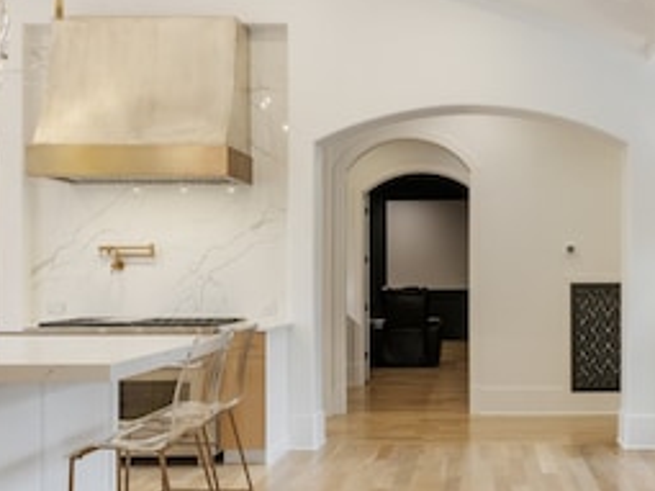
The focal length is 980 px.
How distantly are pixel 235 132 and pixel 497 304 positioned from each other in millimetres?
2733

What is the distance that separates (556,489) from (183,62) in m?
3.35

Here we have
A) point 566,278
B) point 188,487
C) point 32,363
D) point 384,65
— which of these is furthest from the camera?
point 566,278

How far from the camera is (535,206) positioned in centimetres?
773

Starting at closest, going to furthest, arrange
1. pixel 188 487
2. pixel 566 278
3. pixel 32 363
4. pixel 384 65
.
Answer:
pixel 32 363 < pixel 188 487 < pixel 384 65 < pixel 566 278

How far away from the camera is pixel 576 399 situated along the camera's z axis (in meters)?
7.66

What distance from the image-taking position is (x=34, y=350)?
3.62 metres

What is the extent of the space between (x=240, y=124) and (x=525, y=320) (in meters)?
2.89

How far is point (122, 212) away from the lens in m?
6.64

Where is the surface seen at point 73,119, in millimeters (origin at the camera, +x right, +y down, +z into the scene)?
(-1480, -742, 6185)

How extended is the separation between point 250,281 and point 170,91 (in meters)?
1.29

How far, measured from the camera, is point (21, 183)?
6.56 meters

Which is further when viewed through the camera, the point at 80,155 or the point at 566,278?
the point at 566,278

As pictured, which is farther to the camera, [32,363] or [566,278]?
[566,278]

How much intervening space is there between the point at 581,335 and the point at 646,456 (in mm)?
1938

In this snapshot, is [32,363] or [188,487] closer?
[32,363]

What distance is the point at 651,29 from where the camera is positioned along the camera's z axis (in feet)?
18.7

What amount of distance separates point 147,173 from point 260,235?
2.88 ft

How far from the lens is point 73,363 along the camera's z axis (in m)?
3.16

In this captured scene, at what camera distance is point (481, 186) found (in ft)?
25.6

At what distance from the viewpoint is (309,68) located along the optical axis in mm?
6396

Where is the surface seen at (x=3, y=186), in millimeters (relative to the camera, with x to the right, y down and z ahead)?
(-1992, -362, 6576)

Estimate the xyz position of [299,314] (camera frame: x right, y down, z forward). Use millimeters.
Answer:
(-165, 449, 6400)
